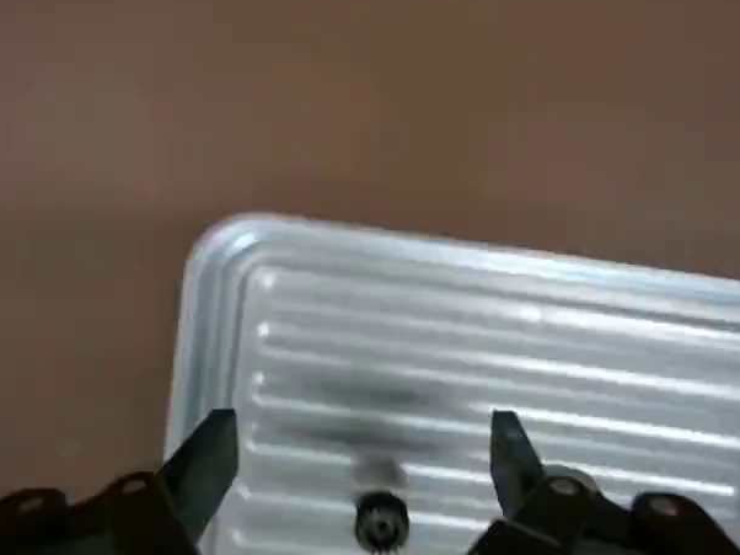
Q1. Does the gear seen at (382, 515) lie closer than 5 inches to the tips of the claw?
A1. yes

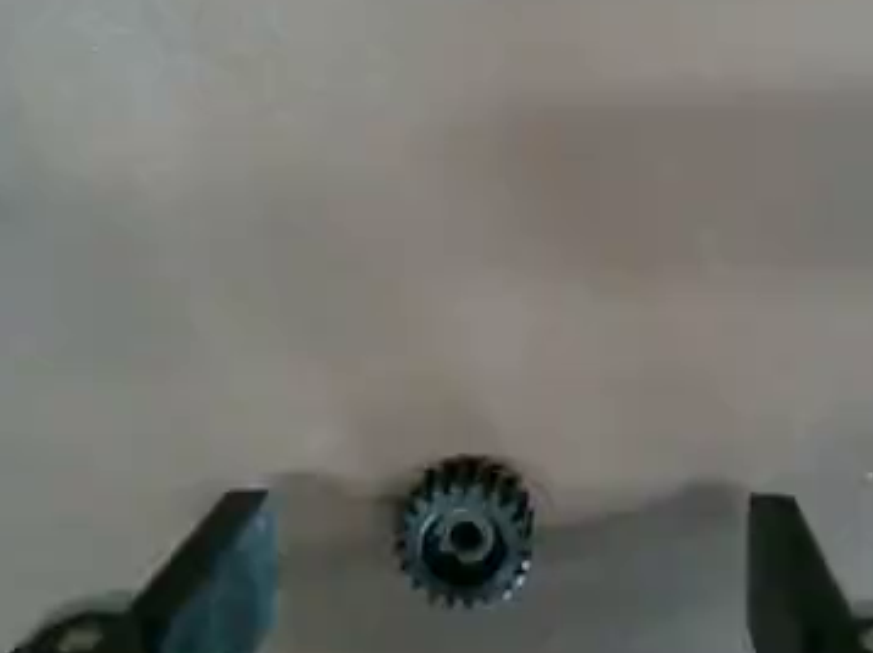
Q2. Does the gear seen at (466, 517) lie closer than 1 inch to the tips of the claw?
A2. yes

